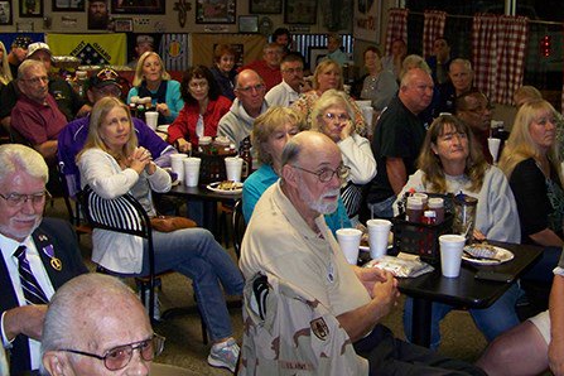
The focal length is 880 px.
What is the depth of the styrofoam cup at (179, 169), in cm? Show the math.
Edges: (180, 153), (176, 182)
Physical span ≈ 17.5 cm
Apparent span = √((180 − 176)² + (182 − 153)²) = 29 px
Distance = focal length × physical span / apparent span = 880 × 17.5 / 29 = 531.0 cm
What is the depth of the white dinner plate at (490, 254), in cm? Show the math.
Edges: (462, 254), (514, 254)
Physical span ≈ 22.2 cm
Apparent span = 514 − 462 = 52 px
Distance = focal length × physical span / apparent span = 880 × 22.2 / 52 = 375.7 cm
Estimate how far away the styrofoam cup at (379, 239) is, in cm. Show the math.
Edges: (378, 219), (382, 257)
Physical span ≈ 16.5 cm
Apparent span = √((382 − 378)² + (257 − 219)²) = 38 px
Distance = focal length × physical span / apparent span = 880 × 16.5 / 38 = 382.1 cm
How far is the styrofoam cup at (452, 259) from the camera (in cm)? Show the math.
Edges: (452, 234), (452, 278)
Physical span ≈ 17.9 cm
Apparent span = 278 − 234 = 44 px
Distance = focal length × physical span / apparent span = 880 × 17.9 / 44 = 358.0 cm
